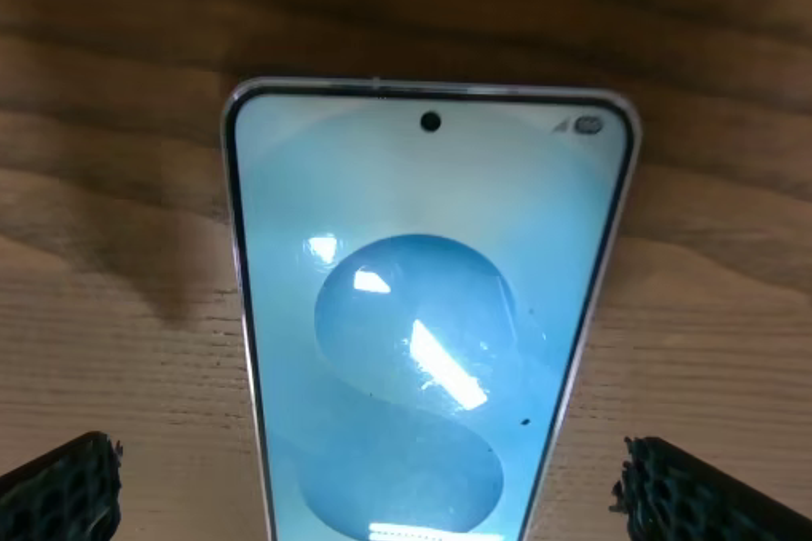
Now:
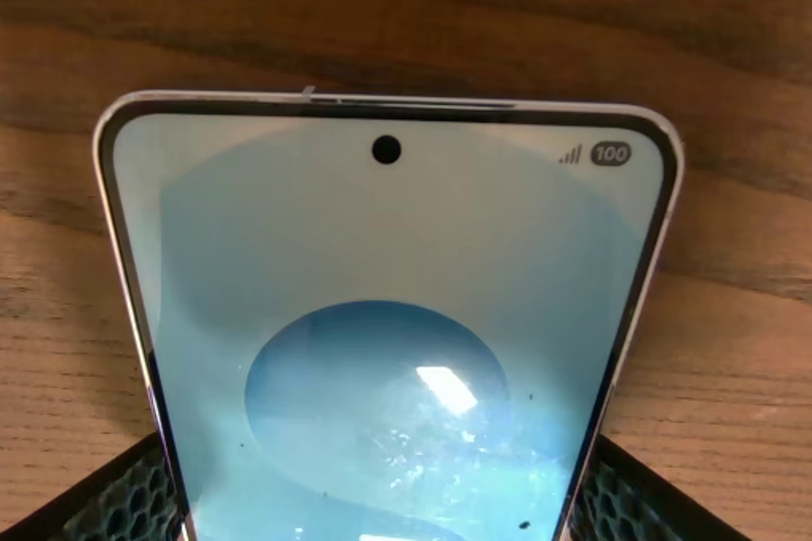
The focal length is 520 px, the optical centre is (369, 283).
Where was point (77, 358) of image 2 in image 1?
[144, 304]
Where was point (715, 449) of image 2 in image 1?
[638, 370]
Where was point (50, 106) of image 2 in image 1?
[132, 114]
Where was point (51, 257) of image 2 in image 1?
[128, 225]
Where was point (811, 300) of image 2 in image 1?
[697, 247]
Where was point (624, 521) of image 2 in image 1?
on the gripper
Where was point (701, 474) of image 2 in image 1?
[629, 391]
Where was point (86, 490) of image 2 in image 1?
on the gripper
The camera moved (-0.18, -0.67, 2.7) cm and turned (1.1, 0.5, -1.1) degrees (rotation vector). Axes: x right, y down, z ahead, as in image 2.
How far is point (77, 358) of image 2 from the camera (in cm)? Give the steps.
In image 1: (144, 304)
Lens distortion: small
Without the rotation = (144, 304) rotated by (-1.1, -0.5, 1.1) degrees = (138, 310)
Parallax in x = 138 − 77 = 61 px
Pixels from centre = 138 − 369 = -231 px
Depth = (focal length × move right − pixels from centre × move ahead) / parallax = (520 × (-0.18) − (-231) × 2.7) / 61 = (-93.6 − (-623.7)) / 61 = 530.1 / 61 = 8.7 cm
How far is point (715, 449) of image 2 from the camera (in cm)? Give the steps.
In image 1: (638, 370)
Lens distortion: small
Without the rotation = (638, 370) rotated by (-1.1, -0.5, 1.1) degrees = (631, 385)
Parallax in x = 631 − 715 = -84 px
Pixels from centre = 631 − 369 = 262 px
Depth = (focal length × move right − pixels from centre × move ahead) / parallax = (520 × (-0.18) − 262 × 2.7) / (-84) = (-93.6 − 707.4) / (-84) = -801 / (-84) = 9.5 cm
